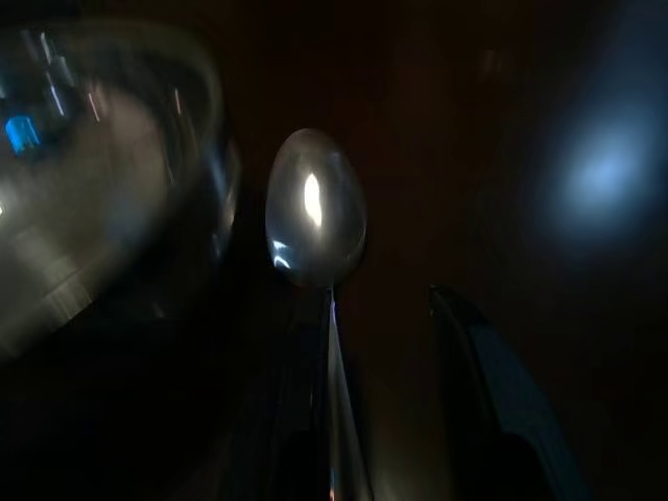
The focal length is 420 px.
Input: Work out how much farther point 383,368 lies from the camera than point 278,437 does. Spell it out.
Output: Five centimetres.
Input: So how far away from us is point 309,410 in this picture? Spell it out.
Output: Seven centimetres.
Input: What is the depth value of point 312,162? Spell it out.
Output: Fourteen centimetres.
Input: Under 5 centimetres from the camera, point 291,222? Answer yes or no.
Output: No.
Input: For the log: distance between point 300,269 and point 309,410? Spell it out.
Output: Five centimetres.
